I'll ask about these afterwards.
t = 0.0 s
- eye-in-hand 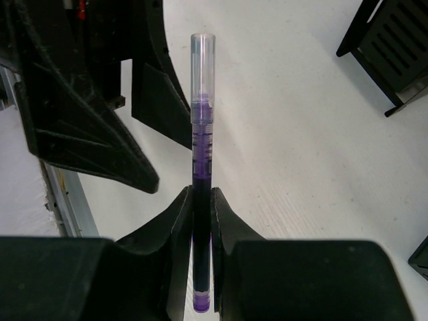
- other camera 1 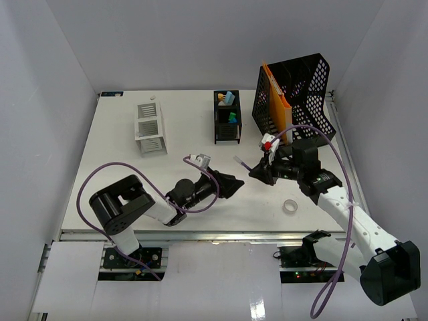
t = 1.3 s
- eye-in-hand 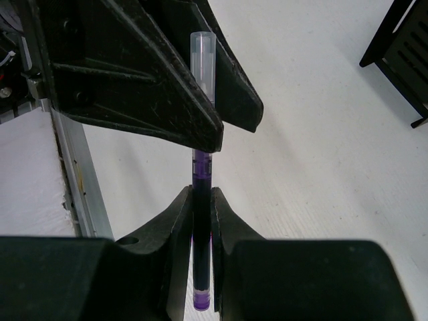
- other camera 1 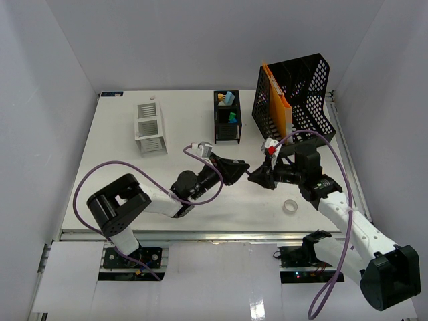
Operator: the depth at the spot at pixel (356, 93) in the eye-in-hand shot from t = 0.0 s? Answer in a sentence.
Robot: The distance between the lens and the spot at pixel (356, 93) in the eye-in-hand shot from t = 0.0 s is 32.7cm.
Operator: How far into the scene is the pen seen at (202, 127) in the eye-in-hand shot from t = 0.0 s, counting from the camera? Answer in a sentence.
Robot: The range from the camera to the pen seen at (202, 127) in the eye-in-hand shot from t = 0.0 s is 11.9cm.
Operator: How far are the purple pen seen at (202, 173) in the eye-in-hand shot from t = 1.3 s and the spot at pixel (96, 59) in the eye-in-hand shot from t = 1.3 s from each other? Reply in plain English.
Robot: Straight-line distance, the purple pen seen at (202, 173) in the eye-in-hand shot from t = 1.3 s to the spot at pixel (96, 59) in the eye-in-hand shot from t = 1.3 s: 6.7cm.
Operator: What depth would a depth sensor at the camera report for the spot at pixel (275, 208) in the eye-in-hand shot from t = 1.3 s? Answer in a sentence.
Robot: The estimated depth of the spot at pixel (275, 208) in the eye-in-hand shot from t = 1.3 s from the camera is 29.7cm.
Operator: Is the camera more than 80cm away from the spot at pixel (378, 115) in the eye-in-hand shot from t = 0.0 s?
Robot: nope
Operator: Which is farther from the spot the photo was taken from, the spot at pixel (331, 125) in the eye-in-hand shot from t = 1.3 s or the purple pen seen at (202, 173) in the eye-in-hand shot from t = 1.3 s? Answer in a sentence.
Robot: Given the spot at pixel (331, 125) in the eye-in-hand shot from t = 1.3 s and the purple pen seen at (202, 173) in the eye-in-hand shot from t = 1.3 s, the farther one from the lens is the spot at pixel (331, 125) in the eye-in-hand shot from t = 1.3 s.
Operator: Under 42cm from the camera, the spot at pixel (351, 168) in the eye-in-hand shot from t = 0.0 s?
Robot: yep
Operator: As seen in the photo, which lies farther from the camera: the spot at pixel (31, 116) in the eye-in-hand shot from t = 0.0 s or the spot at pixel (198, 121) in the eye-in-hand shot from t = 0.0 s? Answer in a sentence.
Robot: Between the spot at pixel (31, 116) in the eye-in-hand shot from t = 0.0 s and the spot at pixel (198, 121) in the eye-in-hand shot from t = 0.0 s, the one lying at greater depth is the spot at pixel (31, 116) in the eye-in-hand shot from t = 0.0 s.
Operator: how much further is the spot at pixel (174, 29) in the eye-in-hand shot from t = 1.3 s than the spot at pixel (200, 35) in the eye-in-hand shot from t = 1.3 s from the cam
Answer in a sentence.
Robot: Relative to the spot at pixel (200, 35) in the eye-in-hand shot from t = 1.3 s, the spot at pixel (174, 29) in the eye-in-hand shot from t = 1.3 s is further back by 2.7cm.
